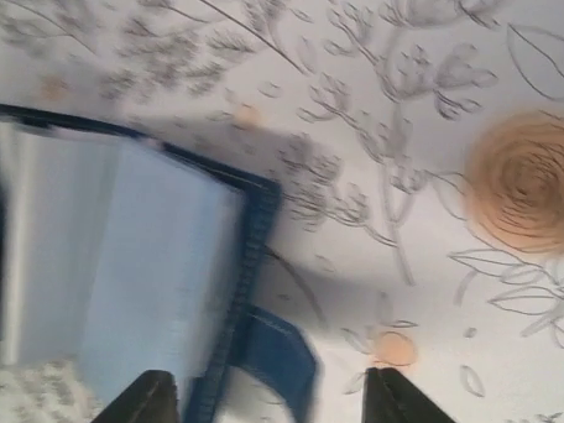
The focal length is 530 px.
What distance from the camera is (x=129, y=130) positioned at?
20.9 centimetres

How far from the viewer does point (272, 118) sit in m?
0.183

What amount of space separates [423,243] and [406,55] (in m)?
0.058

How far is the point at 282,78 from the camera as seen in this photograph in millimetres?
180

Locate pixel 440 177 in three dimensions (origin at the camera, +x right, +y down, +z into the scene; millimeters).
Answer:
(48, -10, 161)

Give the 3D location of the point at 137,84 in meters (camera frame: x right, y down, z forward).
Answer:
(-0.057, -0.050, 0.206)

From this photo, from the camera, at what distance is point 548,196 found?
0.149m

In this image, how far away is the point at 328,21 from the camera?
0.172m

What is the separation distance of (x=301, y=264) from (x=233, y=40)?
82 mm

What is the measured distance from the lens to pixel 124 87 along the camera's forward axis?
0.209 m

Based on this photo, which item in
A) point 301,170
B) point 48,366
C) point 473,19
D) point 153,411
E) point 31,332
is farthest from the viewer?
point 48,366

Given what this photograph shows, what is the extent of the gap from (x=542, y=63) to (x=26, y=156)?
166mm

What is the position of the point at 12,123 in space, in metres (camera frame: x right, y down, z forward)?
(-0.099, -0.032, 0.191)

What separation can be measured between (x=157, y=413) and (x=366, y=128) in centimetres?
11.7

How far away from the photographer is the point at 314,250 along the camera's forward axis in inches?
7.07

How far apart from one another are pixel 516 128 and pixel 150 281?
0.420 ft

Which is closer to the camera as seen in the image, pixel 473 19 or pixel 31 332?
pixel 473 19

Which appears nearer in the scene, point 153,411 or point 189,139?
point 153,411

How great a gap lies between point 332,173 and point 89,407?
0.150 meters

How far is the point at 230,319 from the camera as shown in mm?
179

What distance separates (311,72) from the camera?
0.576 ft

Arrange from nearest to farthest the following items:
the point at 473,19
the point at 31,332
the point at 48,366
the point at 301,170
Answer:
the point at 473,19
the point at 301,170
the point at 31,332
the point at 48,366

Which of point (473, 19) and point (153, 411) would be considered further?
point (473, 19)
